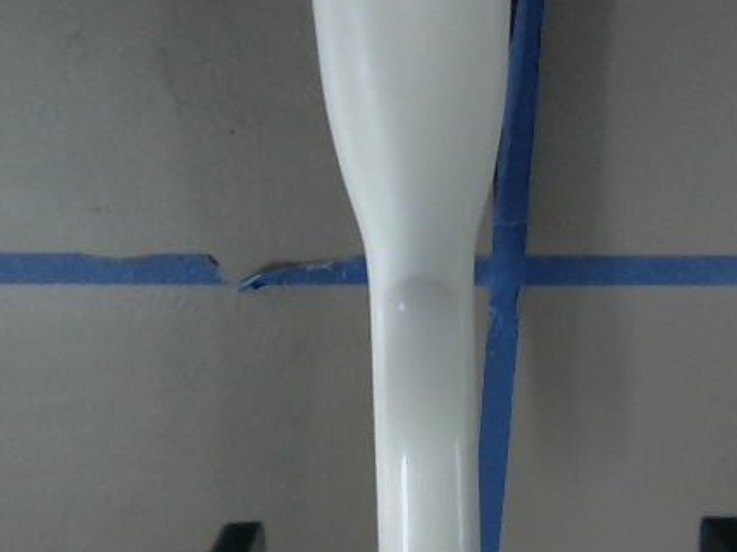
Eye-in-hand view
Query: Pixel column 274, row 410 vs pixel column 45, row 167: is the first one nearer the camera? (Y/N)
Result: N.
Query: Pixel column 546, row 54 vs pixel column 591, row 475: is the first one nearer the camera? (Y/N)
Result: Y.
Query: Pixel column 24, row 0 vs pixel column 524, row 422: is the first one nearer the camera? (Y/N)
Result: Y.
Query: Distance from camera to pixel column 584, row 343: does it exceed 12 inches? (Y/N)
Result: N.
